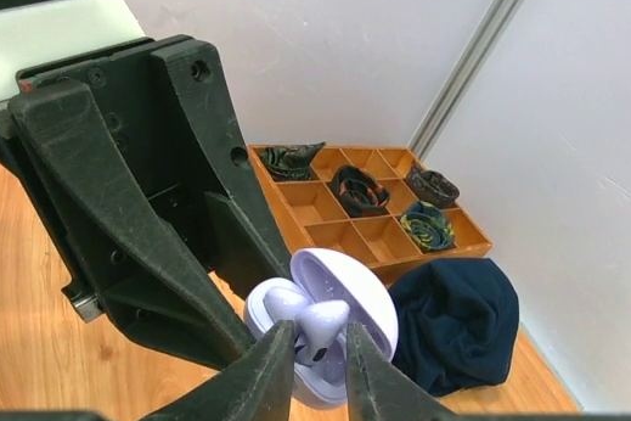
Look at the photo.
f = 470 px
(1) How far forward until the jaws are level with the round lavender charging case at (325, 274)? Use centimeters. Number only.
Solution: 1.8
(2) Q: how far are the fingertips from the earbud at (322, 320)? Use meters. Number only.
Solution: 0.006
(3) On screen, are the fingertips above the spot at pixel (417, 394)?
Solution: yes
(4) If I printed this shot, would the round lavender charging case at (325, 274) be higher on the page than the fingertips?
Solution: yes
